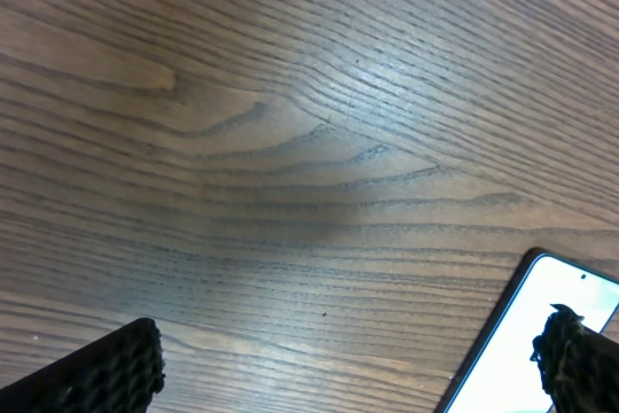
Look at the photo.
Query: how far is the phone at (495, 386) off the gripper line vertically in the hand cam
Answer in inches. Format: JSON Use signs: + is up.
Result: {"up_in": -5}
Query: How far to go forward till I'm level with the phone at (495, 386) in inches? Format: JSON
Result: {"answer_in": 4}
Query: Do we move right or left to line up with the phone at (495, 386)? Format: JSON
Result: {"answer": "right"}
